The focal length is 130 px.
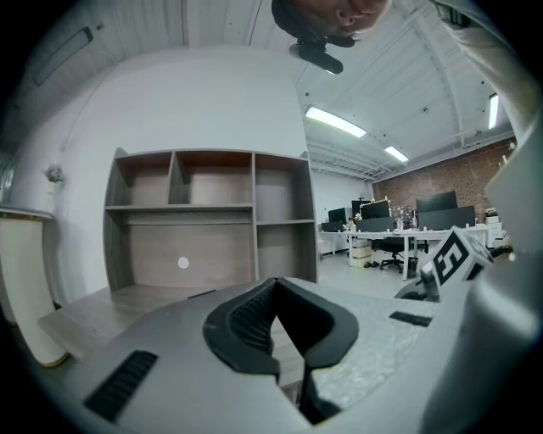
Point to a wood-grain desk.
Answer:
(88, 311)

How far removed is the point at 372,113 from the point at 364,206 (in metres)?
1.950

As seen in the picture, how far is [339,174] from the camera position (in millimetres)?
4495

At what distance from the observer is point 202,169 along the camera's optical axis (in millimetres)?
543

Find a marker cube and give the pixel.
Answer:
(456, 255)

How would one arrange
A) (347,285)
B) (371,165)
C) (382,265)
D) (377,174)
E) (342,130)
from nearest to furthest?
(347,285), (382,265), (342,130), (371,165), (377,174)

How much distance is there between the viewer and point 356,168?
402.3 cm

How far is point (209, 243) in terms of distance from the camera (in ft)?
1.705

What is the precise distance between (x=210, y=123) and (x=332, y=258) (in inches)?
162.25

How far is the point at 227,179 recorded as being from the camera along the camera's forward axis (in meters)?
0.577

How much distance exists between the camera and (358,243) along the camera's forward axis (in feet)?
8.392

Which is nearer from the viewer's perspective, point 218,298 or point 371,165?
point 218,298

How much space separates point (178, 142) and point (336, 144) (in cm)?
349.1

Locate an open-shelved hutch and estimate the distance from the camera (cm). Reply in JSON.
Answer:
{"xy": [212, 216], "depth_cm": 52.7}

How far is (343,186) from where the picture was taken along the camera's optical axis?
175.78 inches

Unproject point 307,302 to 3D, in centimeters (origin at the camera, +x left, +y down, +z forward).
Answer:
(-2.2, 5.5, 7.0)

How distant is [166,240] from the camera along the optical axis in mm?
460

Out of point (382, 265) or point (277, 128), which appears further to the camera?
point (382, 265)

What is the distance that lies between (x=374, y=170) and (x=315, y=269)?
577.8 centimetres

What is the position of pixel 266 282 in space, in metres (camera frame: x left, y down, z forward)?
(0.005, 0.057, 0.099)
